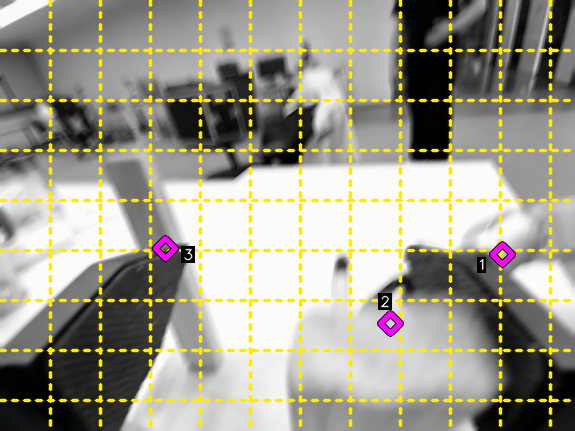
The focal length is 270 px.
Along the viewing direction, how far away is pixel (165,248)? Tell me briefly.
Roughly 8.7 cm from the viewpoint.

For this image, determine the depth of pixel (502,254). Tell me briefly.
Close to 26.0 cm.

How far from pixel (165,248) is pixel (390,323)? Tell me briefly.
roughly 7.0 cm

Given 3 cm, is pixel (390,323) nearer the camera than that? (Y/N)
N

